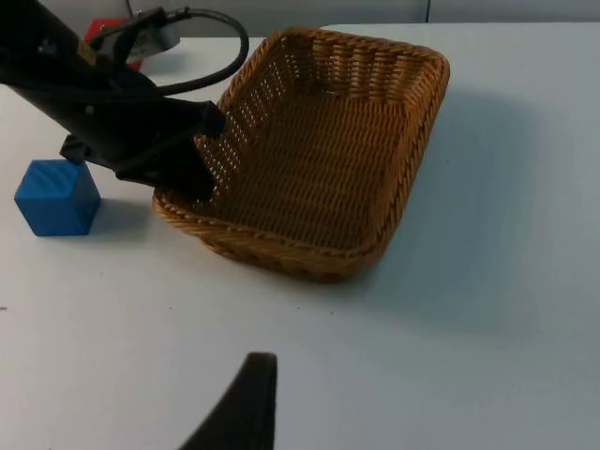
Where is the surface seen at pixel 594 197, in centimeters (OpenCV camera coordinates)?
(27.5, -4.1, 53.7)

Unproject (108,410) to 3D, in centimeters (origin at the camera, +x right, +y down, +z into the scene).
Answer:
(-13.8, 12.3, 41.8)

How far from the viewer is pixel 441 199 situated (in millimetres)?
543

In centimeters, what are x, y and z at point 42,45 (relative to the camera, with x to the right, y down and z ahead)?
(-15.6, -11.9, 35.1)

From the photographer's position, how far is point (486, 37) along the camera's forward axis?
725 mm

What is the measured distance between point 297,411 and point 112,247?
0.761 ft

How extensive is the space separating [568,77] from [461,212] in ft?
0.862

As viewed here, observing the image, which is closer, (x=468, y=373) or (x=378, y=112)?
(x=468, y=373)

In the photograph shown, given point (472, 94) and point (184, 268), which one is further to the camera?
point (472, 94)

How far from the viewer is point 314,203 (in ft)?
1.767

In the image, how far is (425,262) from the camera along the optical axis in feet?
1.619

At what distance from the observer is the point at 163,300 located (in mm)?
479

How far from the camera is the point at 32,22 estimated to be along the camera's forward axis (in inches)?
13.46

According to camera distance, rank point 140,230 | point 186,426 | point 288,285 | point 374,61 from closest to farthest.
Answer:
point 186,426
point 288,285
point 140,230
point 374,61

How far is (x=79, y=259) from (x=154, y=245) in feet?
0.217

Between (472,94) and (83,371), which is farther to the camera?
(472,94)

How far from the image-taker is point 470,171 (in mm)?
566

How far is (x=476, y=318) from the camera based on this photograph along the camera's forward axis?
45.5 cm

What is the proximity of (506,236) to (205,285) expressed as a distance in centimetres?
26.8

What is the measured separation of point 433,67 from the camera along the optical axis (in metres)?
0.577

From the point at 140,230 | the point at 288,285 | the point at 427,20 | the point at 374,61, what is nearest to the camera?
the point at 288,285

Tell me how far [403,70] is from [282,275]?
0.267m

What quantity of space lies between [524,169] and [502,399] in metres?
0.253
